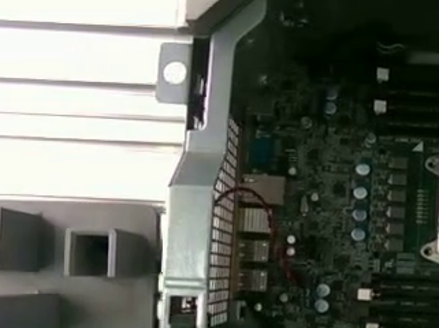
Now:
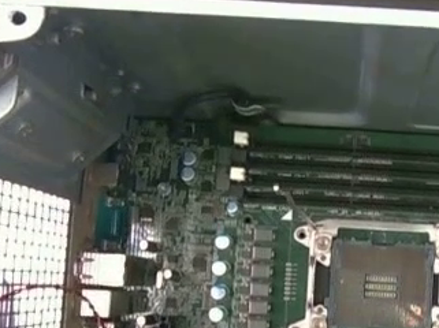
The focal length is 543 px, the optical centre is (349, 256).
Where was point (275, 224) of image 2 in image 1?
[407, 155]
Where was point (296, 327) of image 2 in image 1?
[427, 247]
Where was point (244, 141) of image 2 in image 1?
[385, 77]
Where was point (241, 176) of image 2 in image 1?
[383, 109]
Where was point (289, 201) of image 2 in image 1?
[419, 134]
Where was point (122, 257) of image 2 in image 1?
[282, 179]
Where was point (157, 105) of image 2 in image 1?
[308, 44]
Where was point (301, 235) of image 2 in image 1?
[431, 165]
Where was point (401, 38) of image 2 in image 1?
out of view
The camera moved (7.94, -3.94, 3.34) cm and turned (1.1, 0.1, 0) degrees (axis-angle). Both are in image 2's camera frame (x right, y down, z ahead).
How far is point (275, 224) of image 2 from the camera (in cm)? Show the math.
Match in image 1: (407, 155)
Lens distortion: small
With the camera's turn undone = (407, 155) rotated by (-1.1, -0.1, 0) degrees = (406, 166)
Shift in x = 406 - 275 = 131 px
Pixels from centre = 406 - 349 = 57 px
Depth = (focal length * move right - pixels from centre * move ahead) / shift = (543 * 7.94 - 57 * 3.34) / 131 = (4311.42 - 190.38) / 131 = 4121.04 / 131 = 31.5 cm
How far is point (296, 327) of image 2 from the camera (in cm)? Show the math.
Match in image 1: (427, 247)
Lens distortion: small
With the camera's turn undone = (427, 247) rotated by (-1.1, -0.1, 0) degrees = (426, 257)
Shift in x = 426 - 296 = 130 px
Pixels from centre = 426 - 349 = 77 px
Depth = (focal length * move right - pixels from centre * move ahead) / shift = (543 * 7.94 - 77 * 3.34) / 130 = (4311.42 - 257.18) / 130 = 4054.24 / 130 = 31.2 cm
